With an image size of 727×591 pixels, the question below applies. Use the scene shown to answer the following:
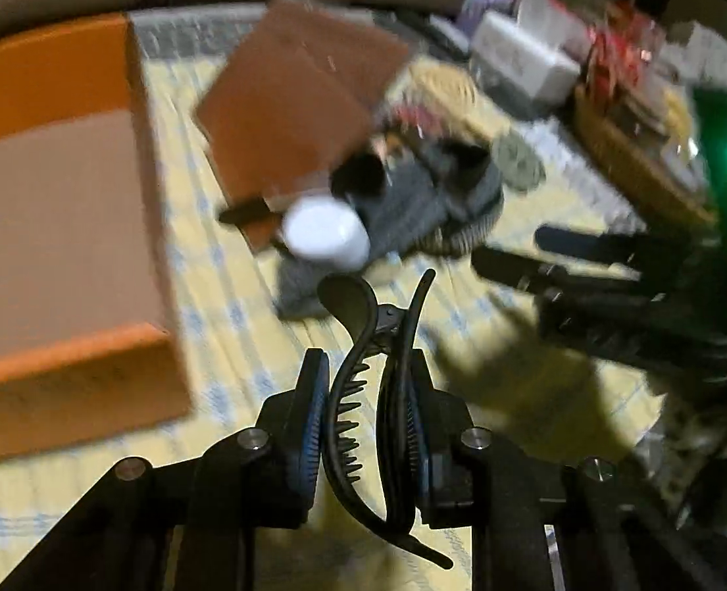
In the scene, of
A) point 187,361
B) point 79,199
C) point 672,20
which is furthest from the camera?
point 672,20

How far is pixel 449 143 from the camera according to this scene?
30.9 cm

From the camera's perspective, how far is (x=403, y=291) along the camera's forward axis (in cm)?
28.0

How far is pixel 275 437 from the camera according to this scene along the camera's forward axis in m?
0.084

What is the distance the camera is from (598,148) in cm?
47.4

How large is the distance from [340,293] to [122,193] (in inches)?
8.13

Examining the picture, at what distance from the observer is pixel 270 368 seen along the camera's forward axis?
21.7cm

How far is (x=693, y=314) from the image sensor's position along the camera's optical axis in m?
0.104

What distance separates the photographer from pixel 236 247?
0.842ft

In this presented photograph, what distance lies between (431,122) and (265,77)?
160 mm

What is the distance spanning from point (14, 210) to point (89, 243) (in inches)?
3.30

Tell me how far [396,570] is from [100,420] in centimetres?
15.7

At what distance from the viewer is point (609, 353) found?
12.7cm

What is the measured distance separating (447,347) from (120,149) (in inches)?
11.56

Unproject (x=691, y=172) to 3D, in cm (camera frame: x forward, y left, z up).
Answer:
(44.0, -49.1, 17.0)

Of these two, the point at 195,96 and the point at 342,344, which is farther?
the point at 195,96

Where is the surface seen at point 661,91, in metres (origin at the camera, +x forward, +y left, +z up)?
(0.362, -0.379, 0.246)

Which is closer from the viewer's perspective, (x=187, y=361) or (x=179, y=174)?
(x=187, y=361)

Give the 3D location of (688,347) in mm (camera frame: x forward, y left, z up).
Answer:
(105, -109, -21)

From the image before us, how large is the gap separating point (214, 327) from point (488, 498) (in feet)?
0.620

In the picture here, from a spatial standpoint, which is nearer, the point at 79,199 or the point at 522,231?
the point at 79,199

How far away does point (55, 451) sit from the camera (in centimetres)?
15.6

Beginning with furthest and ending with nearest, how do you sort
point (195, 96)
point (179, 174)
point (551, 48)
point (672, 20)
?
1. point (672, 20)
2. point (551, 48)
3. point (195, 96)
4. point (179, 174)
